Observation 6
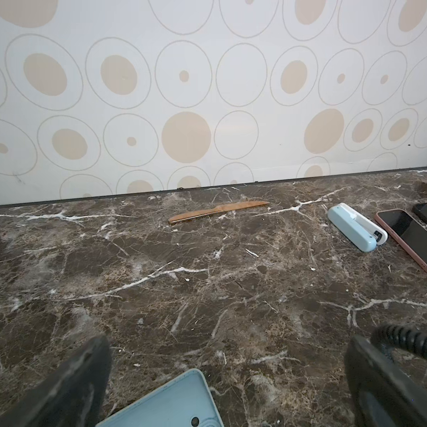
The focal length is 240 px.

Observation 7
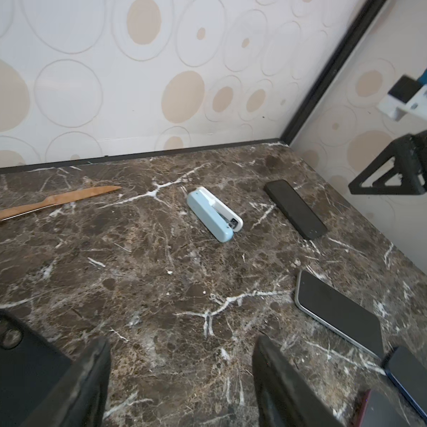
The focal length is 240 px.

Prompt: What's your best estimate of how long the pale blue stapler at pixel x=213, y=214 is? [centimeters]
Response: 10.2 cm, roughly.

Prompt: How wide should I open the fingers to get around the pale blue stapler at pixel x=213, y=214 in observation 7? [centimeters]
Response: About 5.2 cm across.

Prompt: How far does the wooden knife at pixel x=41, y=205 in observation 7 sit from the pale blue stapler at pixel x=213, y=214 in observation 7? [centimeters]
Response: approx 26.8 cm

